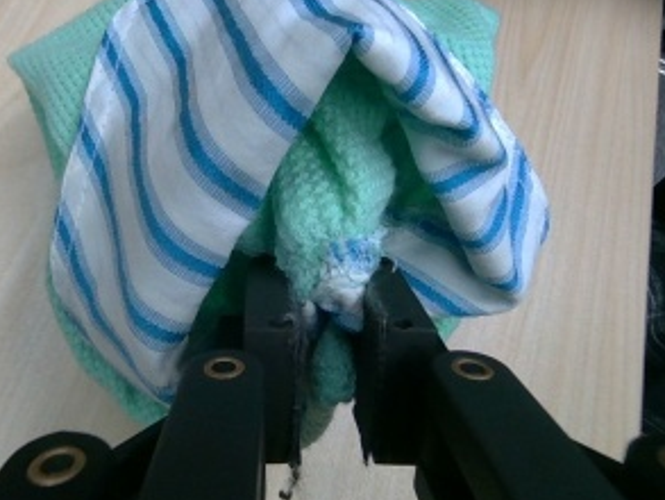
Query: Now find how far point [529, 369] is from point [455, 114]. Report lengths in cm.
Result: Estimated: 13.8 centimetres.
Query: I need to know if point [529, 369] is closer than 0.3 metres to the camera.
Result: Yes
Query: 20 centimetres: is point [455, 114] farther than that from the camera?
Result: No
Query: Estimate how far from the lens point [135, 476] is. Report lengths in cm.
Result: Estimated at 6.1 centimetres.
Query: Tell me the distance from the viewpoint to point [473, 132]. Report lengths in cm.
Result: Roughly 8.3 centimetres from the viewpoint.
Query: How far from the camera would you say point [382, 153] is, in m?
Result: 0.093 metres, roughly.
